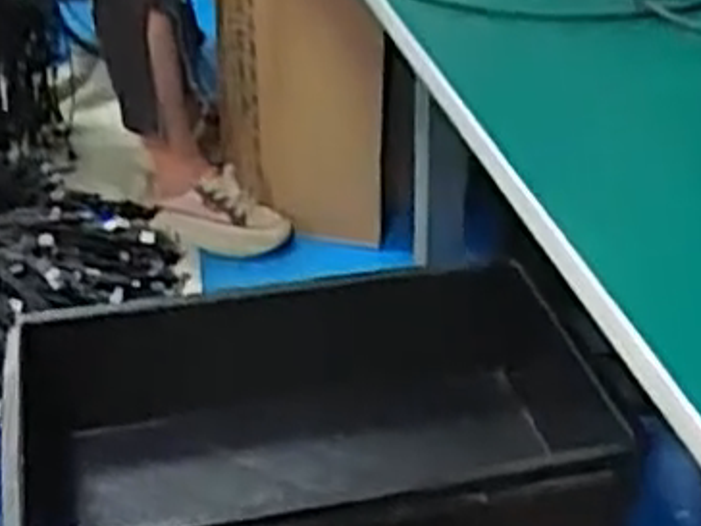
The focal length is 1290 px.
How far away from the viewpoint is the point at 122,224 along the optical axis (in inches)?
49.34

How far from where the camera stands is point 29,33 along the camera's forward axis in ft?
6.98

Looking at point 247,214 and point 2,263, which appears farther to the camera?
point 247,214

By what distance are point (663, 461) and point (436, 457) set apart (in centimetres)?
75.8

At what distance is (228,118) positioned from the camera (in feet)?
6.89

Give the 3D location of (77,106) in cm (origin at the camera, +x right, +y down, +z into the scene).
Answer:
(-46.5, -26.7, 225.1)

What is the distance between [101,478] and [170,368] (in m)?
0.10

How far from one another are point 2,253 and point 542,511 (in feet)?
1.95

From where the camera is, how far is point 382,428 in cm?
91.2

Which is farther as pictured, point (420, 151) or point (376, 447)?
point (420, 151)

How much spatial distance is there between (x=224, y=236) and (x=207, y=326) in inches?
44.27

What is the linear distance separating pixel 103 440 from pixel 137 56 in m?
0.96

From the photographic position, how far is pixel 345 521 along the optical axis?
71.7 cm

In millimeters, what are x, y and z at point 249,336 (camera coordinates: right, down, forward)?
(-72, 52, 923)

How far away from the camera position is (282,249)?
2.03 metres

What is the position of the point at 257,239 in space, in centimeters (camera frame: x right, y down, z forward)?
(-14.4, -3.6, 201.2)

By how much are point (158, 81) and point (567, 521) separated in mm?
1170

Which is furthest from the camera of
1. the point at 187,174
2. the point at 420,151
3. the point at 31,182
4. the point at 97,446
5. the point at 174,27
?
the point at 187,174

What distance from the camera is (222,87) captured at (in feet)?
6.97

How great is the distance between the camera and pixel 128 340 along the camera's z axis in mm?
907

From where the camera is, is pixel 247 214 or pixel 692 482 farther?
pixel 247 214

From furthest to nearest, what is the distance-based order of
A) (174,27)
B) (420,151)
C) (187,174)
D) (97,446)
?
(187,174) > (174,27) > (420,151) > (97,446)

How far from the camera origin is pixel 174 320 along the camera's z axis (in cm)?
90.3
